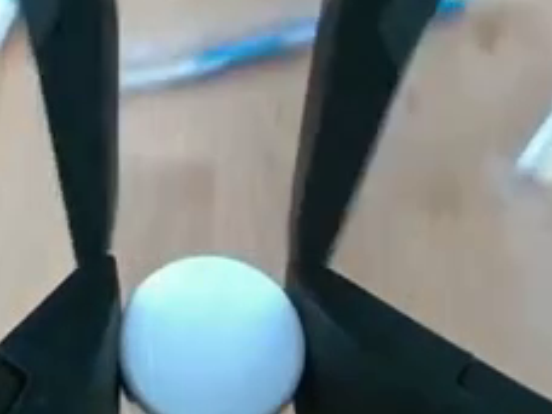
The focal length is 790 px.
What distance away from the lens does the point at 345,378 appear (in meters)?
0.086

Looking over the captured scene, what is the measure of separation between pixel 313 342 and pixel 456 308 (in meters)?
0.204

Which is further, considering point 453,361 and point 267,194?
point 267,194

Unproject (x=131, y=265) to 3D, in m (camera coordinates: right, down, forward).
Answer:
(-0.054, 0.022, 0.292)

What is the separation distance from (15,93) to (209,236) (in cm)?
10.8

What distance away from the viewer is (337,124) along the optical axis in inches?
4.84

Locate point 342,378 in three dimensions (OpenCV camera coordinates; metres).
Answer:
(0.006, 0.018, 0.086)

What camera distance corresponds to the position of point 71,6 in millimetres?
117

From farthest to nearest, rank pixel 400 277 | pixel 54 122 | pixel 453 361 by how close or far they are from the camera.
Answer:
pixel 400 277
pixel 54 122
pixel 453 361

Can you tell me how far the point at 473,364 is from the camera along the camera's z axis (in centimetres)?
8.0

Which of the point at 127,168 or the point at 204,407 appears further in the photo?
the point at 127,168

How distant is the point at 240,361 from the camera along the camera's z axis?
90 mm

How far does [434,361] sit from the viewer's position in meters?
0.080

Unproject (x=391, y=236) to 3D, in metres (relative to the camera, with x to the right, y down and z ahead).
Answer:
(0.040, 0.010, 0.300)

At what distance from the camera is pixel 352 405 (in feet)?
0.275

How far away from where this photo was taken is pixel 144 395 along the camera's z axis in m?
0.088

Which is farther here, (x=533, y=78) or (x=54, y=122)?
(x=533, y=78)

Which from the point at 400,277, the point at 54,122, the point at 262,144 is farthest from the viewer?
the point at 262,144

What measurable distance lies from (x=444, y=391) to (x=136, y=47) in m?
0.287

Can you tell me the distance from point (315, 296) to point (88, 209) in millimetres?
43

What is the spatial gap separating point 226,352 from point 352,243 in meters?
0.211

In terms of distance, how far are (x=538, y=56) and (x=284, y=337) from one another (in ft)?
0.908

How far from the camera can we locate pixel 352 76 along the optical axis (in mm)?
122
